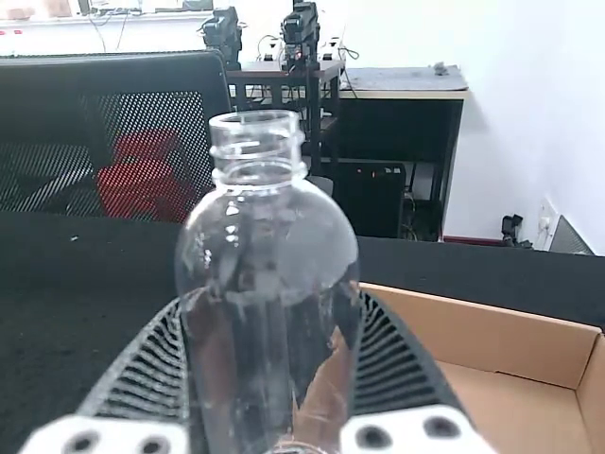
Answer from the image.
Looking through the camera, pixel (594, 242) is about 1.00 m away.
The estimated distance from pixel (594, 242) to pixel (373, 75) is 0.94 m.
Given pixel (480, 336) and pixel (373, 75), the farther one from the lens is pixel (373, 75).
From the lens, pixel (557, 56) is about 1.22 m away.
